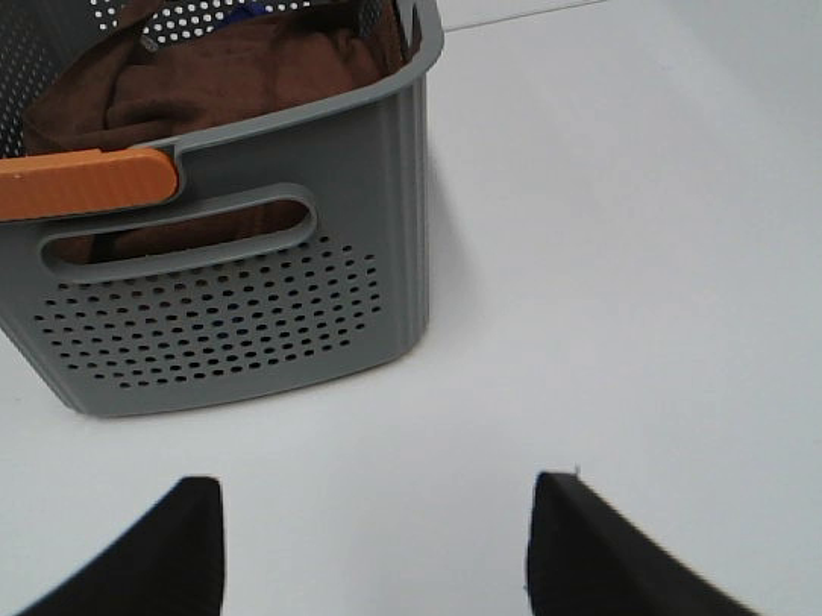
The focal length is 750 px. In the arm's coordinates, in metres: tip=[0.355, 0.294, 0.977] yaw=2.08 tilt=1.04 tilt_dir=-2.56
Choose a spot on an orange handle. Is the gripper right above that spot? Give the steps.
Orange handle: pixel (28, 185)
Where the gripper would land: below the picture
Offset right in the picture ≈ -0.140 m
Offset up in the picture ≈ 0.174 m
Picture right, in the arm's axes = (cos(yaw), sin(yaw)) = (cos(2.08), sin(2.08)) = (-0.487, 0.873)
Picture up, in the arm's axes = (-sin(yaw), cos(yaw)) = (-0.873, -0.487)
Move = offset right * picture right + offset up * picture up = -0.140 * (-0.487, 0.873) + 0.174 * (-0.873, -0.487) = (-0.084, -0.207) m
New position = tip + move = (0.355, 0.294) + (-0.084, -0.207) = (0.271, 0.087) m
Length of the move = sqrt((-0.084)^2 + (-0.207)^2) = 0.223 m
Lined up (within 0.02 m)? 0.223 >= 0.02, so no
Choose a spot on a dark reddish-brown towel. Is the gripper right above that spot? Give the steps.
Dark reddish-brown towel: pixel (217, 84)
Where the gripper would land: below the picture
Offset right in the picture ≈ -0.104 m
Offset up in the picture ≈ 0.335 m
Picture right, in the arm's axes = (cos(yaw), sin(yaw)) = (cos(2.08), sin(2.08)) = (-0.487, 0.873)
Picture up, in the arm's axes = (-sin(yaw), cos(yaw)) = (-0.873, -0.487)
Move = offset right * picture right + offset up * picture up = -0.104 * (-0.487, 0.873) + 0.335 * (-0.873, -0.487) = (-0.242, -0.254) m
New position = tip + move = (0.355, 0.294) + (-0.242, -0.254) = (0.113, 0.040) m
Length of the move = sqrt((-0.242)^2 + (-0.254)^2) = 0.351 m
Lined up (within 0.02 m)? 0.351 >= 0.02, so no
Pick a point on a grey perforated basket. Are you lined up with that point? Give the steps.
Grey perforated basket: pixel (238, 311)
Where the gripper would land: below the picture
Offset right in the picture ≈ -0.084 m
Offset up in the picture ≈ 0.191 m
Picture right, in the arm's axes = (cos(yaw), sin(yaw)) = (cos(2.08), sin(2.08)) = (-0.487, 0.873)
Picture up, in the arm's axes = (-sin(yaw), cos(yaw)) = (-0.873, -0.487)
Move = offset right * picture right + offset up * picture up = -0.084 * (-0.487, 0.873) + 0.191 * (-0.873, -0.487) = (-0.126, -0.166) m
New position = tip + move = (0.355, 0.294) + (-0.126, -0.166) = (0.229, 0.128) m
Length of the move = sqrt((-0.126)^2 + (-0.166)^2) = 0.208 m
Lined up (within 0.02 m)? 0.208 >= 0.02, so no
